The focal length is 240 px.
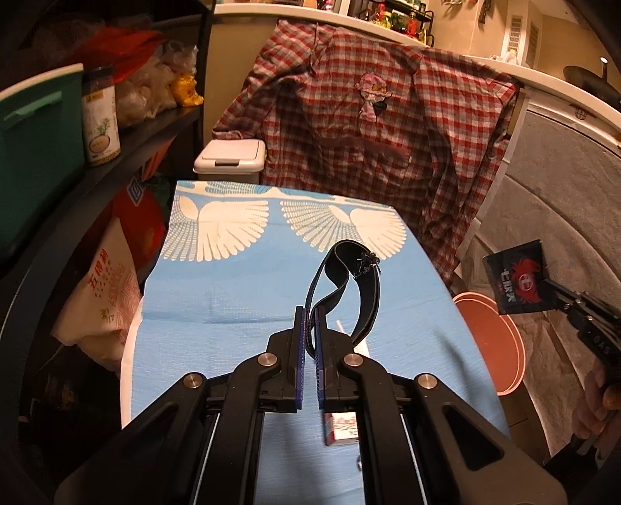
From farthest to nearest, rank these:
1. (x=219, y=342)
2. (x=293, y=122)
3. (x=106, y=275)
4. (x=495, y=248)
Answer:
1. (x=293, y=122)
2. (x=495, y=248)
3. (x=106, y=275)
4. (x=219, y=342)

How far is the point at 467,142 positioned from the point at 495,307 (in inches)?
16.40

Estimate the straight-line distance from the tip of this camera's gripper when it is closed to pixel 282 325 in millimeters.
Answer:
165

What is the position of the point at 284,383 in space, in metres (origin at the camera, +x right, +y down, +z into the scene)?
(-0.008, 0.041, 0.068)

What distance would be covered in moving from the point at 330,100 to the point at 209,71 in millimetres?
405

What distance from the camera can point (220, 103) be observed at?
623mm

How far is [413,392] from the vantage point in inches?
2.37

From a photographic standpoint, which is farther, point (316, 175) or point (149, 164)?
point (316, 175)

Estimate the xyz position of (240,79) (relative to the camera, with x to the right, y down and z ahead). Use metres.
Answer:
(-0.220, -0.542, 0.581)

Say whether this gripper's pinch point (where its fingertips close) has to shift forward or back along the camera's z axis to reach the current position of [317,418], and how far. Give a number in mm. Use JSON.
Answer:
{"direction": "forward", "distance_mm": 72}

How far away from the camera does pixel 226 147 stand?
63.4 cm

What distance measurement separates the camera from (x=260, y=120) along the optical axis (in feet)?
2.208

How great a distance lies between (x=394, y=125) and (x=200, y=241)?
24.08 inches

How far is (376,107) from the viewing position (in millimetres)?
595

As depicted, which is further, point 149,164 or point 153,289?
point 149,164

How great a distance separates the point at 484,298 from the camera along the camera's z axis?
1.460ft

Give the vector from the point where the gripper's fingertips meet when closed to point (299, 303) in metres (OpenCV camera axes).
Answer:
(-0.015, 0.032, 0.182)

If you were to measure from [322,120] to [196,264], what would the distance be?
589 millimetres

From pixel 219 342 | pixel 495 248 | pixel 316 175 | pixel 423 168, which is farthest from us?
pixel 316 175

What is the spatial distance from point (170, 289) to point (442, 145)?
0.686 m

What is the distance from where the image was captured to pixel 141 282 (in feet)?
1.496

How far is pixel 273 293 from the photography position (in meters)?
0.317

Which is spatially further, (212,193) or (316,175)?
(316,175)

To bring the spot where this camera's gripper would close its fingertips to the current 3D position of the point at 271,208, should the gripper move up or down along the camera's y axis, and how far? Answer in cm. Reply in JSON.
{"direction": "up", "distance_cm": 12.0}

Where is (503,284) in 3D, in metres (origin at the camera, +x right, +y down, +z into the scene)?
(0.202, 0.034, 0.188)

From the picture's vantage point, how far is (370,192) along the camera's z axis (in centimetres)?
76.5

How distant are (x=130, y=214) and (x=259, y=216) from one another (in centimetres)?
29.3
